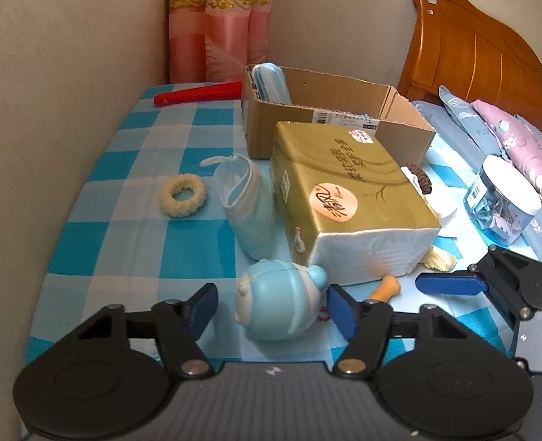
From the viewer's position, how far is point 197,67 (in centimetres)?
52.9

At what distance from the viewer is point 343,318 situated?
11.4cm

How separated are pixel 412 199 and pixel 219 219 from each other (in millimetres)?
151

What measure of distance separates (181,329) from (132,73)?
0.425 metres

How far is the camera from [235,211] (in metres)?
0.160

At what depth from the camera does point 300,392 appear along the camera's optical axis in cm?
5.1

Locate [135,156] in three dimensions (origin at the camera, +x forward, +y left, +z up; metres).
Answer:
(0.270, 0.154, 0.074)

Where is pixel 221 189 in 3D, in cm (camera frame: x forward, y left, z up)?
(17.4, 3.3, 2.1)

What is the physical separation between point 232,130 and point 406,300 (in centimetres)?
27.3

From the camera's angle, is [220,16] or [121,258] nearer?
[121,258]

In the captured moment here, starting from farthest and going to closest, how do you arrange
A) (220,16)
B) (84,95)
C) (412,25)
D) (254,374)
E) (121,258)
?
(412,25), (220,16), (84,95), (121,258), (254,374)

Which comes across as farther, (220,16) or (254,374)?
(220,16)

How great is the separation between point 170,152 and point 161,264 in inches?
5.86

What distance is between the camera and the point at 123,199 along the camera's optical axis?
0.729 feet

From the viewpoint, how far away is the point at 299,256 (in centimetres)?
17.3

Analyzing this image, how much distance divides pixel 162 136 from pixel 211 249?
0.187 meters

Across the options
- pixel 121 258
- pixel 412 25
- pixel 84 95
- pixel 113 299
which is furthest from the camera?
pixel 412 25

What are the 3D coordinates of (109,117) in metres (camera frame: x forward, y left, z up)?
(0.282, 0.211, 0.135)

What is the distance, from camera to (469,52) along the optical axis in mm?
812

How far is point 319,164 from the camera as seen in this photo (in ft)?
0.588

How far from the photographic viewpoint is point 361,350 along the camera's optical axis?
6.5 centimetres

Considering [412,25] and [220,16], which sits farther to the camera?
[412,25]
